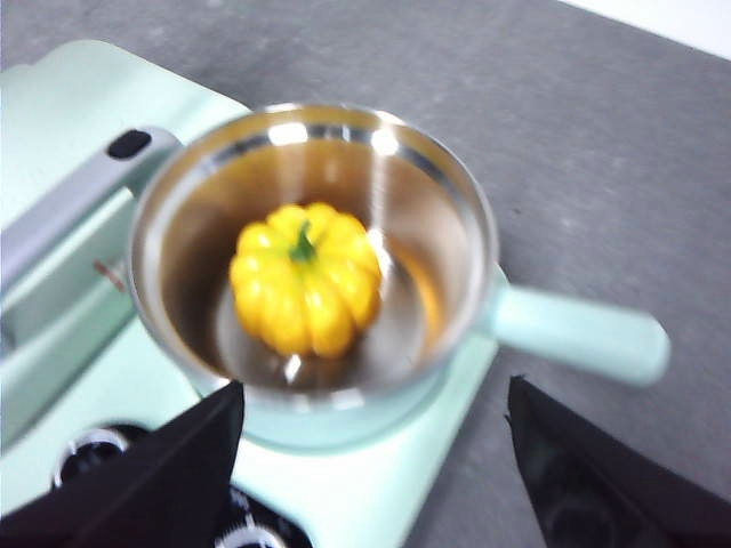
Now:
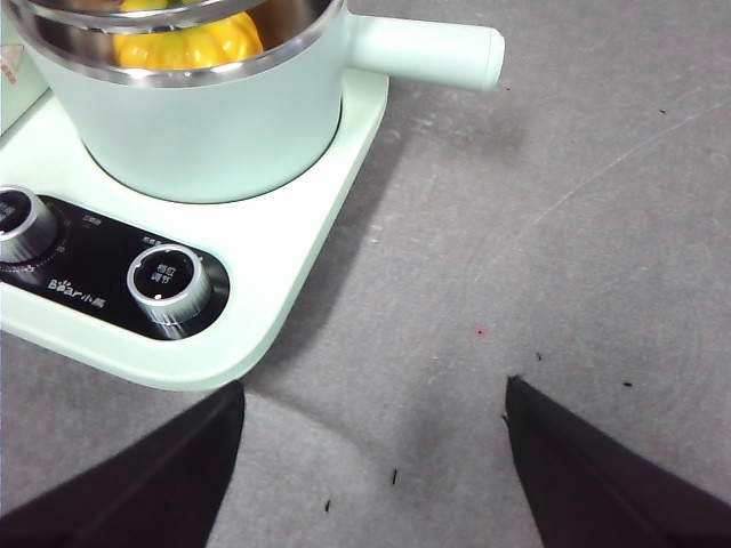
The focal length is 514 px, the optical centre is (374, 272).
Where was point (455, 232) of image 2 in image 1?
hidden
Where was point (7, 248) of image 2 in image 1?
hidden
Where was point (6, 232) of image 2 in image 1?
hidden
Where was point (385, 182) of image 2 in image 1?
[489, 397]
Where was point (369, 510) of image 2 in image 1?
out of view
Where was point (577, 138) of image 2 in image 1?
[713, 364]
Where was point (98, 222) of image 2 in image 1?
hidden
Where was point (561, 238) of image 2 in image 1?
hidden
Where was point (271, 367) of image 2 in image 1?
out of view
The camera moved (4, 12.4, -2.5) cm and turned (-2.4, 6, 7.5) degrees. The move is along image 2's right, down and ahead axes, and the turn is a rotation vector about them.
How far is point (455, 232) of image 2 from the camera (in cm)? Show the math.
Match in image 1: hidden, so can't triangulate
Estimated depth ~ 35.1 cm
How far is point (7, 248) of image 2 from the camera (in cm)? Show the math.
Match in image 1: hidden, so can't triangulate
Estimated depth ~ 24.1 cm
